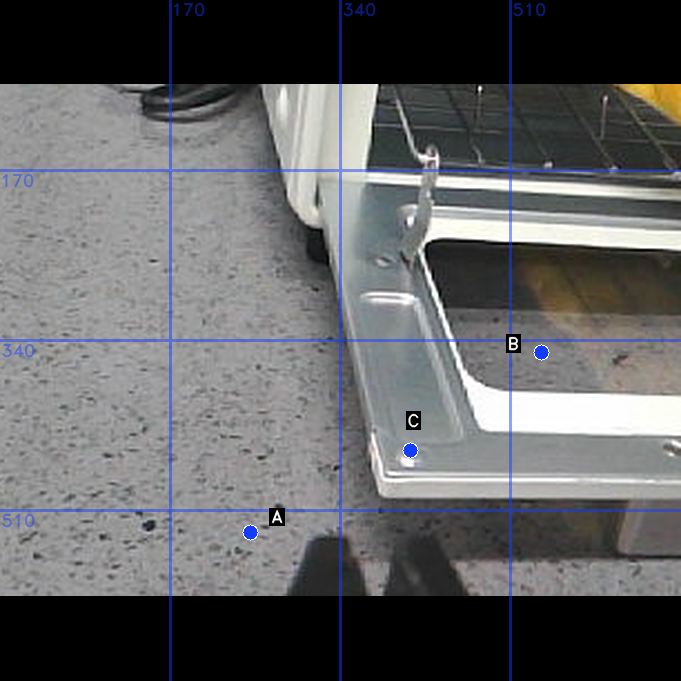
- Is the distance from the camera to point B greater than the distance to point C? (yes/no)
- yes
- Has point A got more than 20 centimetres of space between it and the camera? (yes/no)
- yes
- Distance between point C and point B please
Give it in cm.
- ~12.5 centimetres
